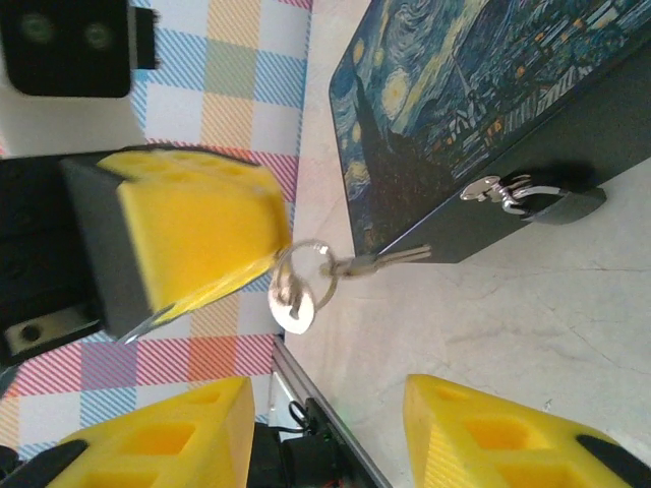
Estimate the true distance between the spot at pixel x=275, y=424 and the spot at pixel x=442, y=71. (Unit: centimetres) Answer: approx. 72.3 centimetres
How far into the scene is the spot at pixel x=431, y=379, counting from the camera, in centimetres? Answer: approx. 8.6 centimetres
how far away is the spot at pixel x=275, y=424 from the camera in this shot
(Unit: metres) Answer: approx. 0.767 metres
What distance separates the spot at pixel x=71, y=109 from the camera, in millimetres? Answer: approx. 138 millimetres
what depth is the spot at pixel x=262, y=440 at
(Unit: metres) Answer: approx. 0.463 metres
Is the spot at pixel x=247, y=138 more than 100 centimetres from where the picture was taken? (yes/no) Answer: no
